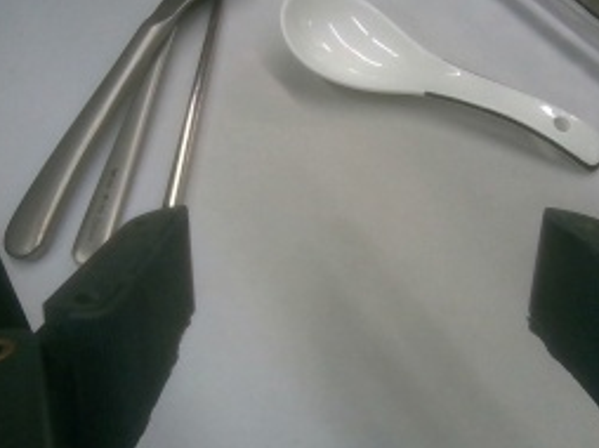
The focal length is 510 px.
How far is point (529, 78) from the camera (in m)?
0.21
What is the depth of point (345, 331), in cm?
16.9
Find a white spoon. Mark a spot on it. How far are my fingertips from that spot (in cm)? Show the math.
Where the fingertips would meet: at (356, 233), depth ≈ 11.2 cm
White spoon: at (345, 41), depth ≈ 21.1 cm
Ahead = object depth - fingertip depth = 21.1 - 11.2 = 9.9 cm
Right of the fingertips ≈ 0.4 cm
Down from the fingertips ≈ -7.3 cm
Straight-line distance = √(ahead² + right² + down²) = √(9.9² + 0.4² + (-7.3)²) = 12.3 cm
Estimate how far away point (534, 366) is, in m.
0.16
